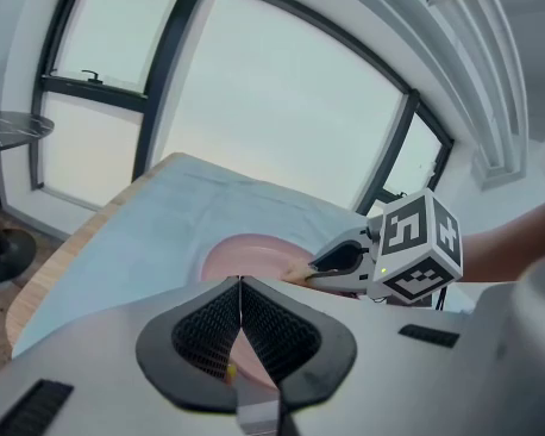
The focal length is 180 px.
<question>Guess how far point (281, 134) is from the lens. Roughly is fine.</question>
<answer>1.06 m</answer>
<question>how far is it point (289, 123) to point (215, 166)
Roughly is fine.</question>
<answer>0.60 m</answer>
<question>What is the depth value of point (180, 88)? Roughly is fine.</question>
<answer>0.76 m</answer>
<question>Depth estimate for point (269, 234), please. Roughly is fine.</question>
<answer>0.42 m</answer>
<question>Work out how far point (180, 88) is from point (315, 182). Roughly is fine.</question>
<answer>1.10 m</answer>
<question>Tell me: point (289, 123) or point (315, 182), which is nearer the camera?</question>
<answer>point (289, 123)</answer>
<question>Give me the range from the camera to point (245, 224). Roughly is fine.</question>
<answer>0.41 m</answer>
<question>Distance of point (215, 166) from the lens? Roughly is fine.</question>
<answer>0.73 m</answer>
